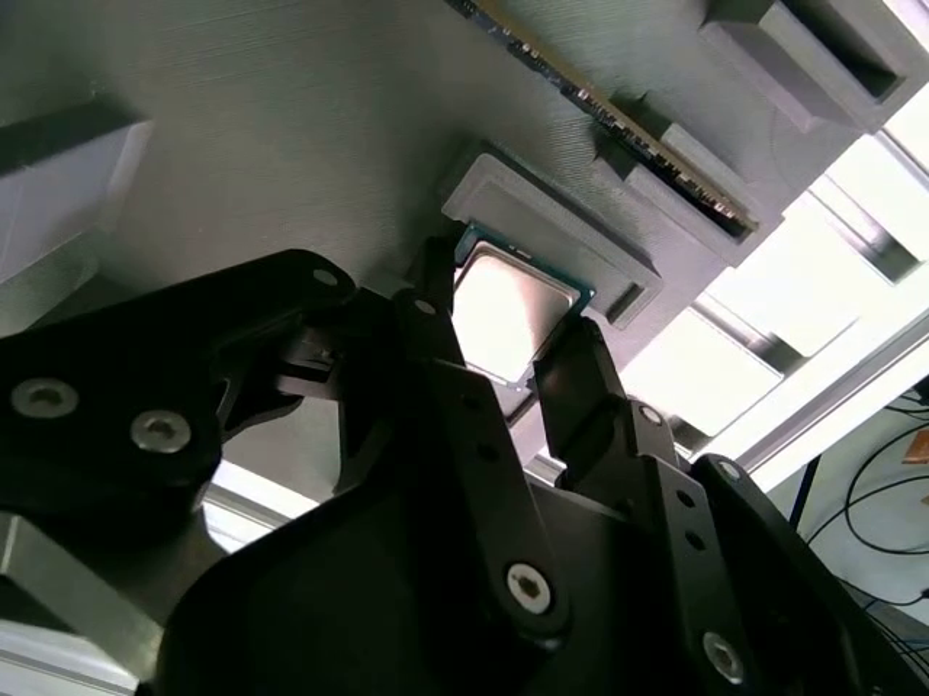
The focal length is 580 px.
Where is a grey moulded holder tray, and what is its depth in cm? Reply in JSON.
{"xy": [491, 192], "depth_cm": 13.4}
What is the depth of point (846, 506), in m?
1.22
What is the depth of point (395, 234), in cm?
15.1
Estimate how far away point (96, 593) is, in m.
0.06
